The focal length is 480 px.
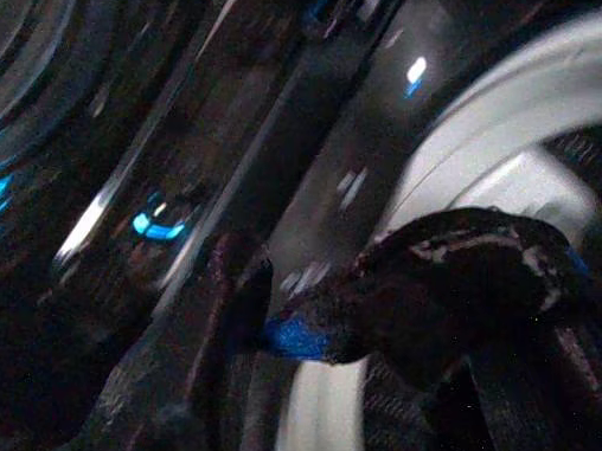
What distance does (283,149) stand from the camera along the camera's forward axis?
1.094 ft

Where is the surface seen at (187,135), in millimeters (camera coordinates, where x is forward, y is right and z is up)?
(343, -80, 64)

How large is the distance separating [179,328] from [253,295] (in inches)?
0.73

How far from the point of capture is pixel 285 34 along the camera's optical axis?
323 millimetres

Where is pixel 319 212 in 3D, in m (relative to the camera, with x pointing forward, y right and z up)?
(0.348, 0.013, 0.009)

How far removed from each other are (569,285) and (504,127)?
34.3 cm

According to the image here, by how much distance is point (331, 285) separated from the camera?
7.9cm

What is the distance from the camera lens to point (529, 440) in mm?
66

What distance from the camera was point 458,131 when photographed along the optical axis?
1.181ft

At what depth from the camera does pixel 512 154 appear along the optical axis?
14.96 inches

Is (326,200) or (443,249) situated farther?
(326,200)

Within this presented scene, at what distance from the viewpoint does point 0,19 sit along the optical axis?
394 millimetres

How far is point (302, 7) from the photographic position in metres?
0.316

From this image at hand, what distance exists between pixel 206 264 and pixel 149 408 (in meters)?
0.027

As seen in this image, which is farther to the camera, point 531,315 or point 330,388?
point 330,388

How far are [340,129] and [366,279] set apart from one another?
28.0 centimetres

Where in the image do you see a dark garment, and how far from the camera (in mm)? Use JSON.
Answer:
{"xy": [459, 276], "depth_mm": 62}
